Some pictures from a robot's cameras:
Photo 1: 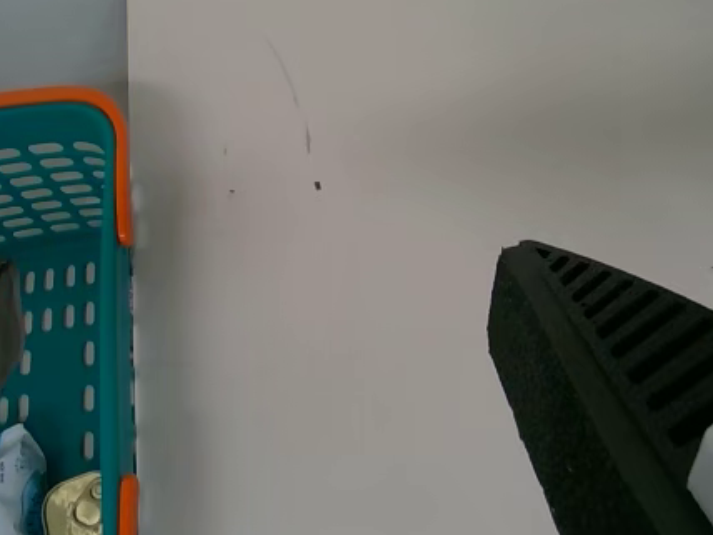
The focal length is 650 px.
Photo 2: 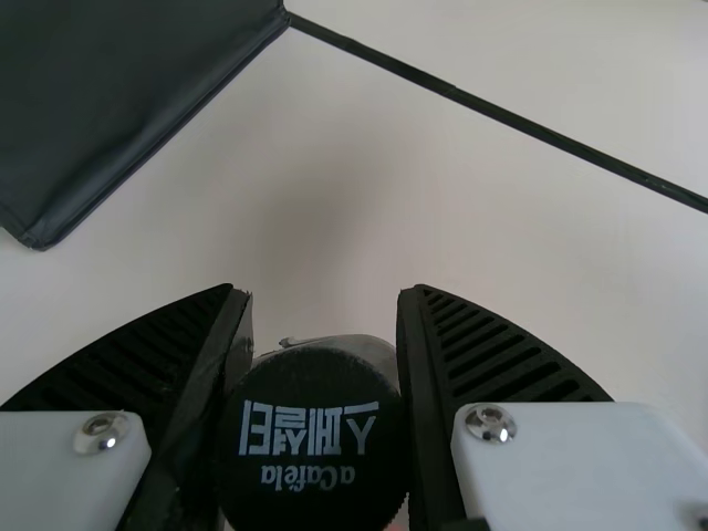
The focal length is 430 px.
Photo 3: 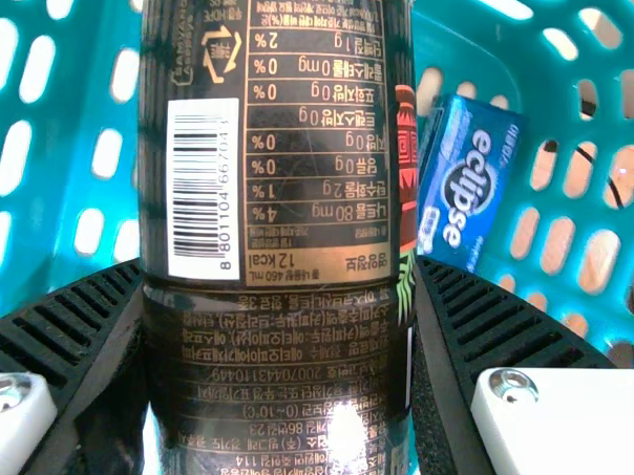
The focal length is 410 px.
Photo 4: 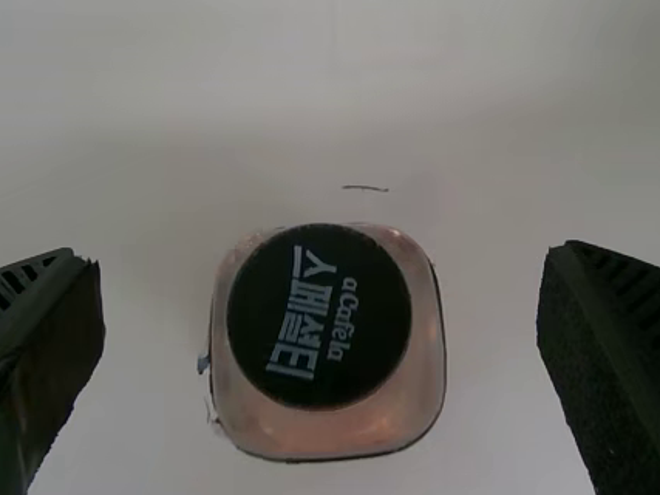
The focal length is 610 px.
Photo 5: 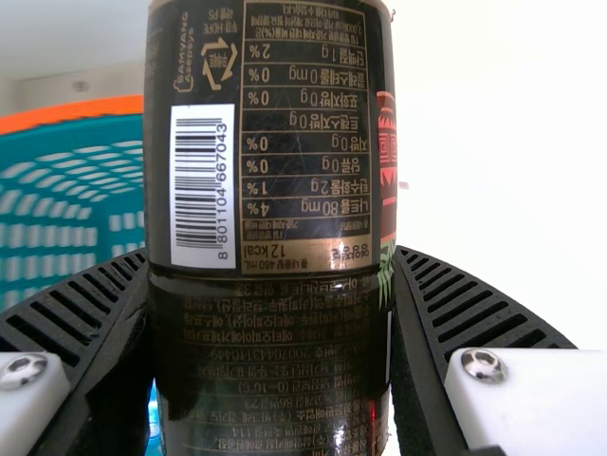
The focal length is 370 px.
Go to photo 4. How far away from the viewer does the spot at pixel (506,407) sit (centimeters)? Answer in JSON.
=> {"answer_cm": 27.8}
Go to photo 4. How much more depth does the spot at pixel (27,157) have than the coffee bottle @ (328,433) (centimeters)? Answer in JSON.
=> {"answer_cm": 16.6}
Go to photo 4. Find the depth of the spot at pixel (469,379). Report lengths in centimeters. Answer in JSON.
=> {"answer_cm": 28.1}
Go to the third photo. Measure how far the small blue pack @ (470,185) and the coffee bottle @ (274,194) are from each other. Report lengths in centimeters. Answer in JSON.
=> {"answer_cm": 12.4}
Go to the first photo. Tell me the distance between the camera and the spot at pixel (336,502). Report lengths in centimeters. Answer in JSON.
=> {"answer_cm": 37.1}
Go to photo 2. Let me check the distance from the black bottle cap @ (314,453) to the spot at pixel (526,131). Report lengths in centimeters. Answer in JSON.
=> {"answer_cm": 34.9}
